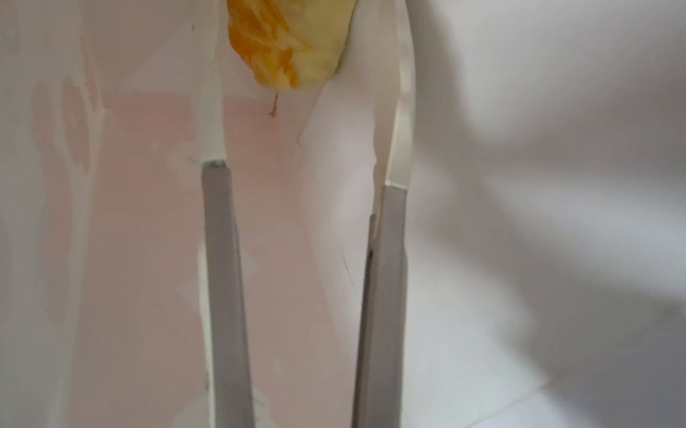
Q1. Camera-to-fake bread at pixel (290, 6) range? Reply in plain English.
A1. From where the picture was taken, the fake bread at pixel (290, 6) is about 6.9 in away.

Q2. Camera-to-spot at (614, 337) range? Reply in plain English.
A2. From where the picture was taken, the spot at (614, 337) is about 3.9 in away.

Q3. Camera-to-spot at (651, 360) range? Reply in plain English.
A3. From where the picture was taken, the spot at (651, 360) is about 3.6 in away.

